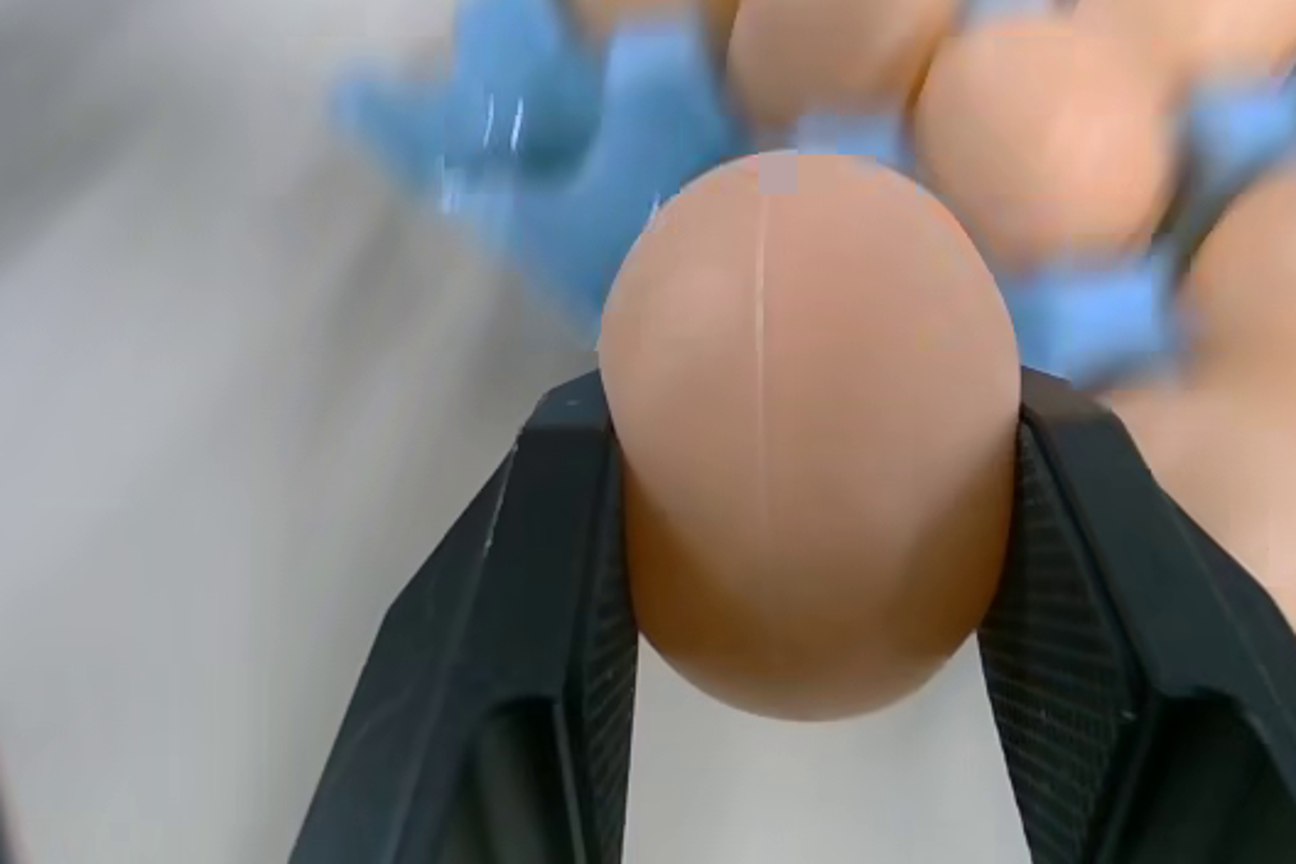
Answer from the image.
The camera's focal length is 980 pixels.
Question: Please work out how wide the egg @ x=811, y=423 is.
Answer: 3.0 centimeters

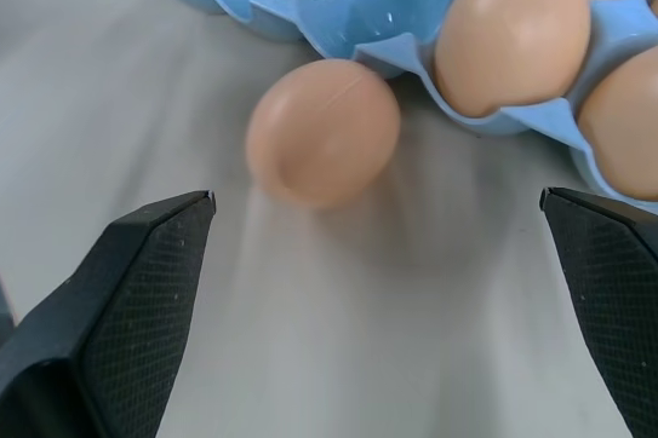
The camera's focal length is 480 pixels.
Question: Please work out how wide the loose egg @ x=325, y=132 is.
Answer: 4.9 centimeters

